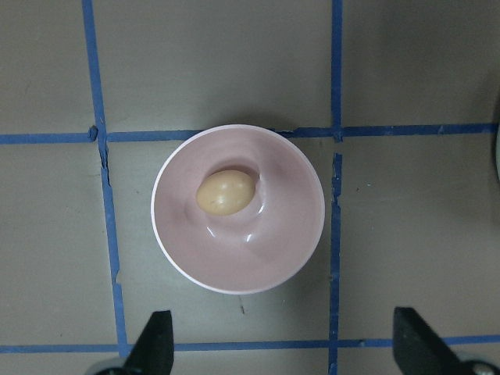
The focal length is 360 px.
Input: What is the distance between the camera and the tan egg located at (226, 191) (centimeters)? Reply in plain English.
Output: From the viewpoint of this photo, the tan egg located at (226, 191) is 34.1 cm away.
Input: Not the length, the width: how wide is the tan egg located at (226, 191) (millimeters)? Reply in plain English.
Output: The tan egg located at (226, 191) has a width of 55 mm.
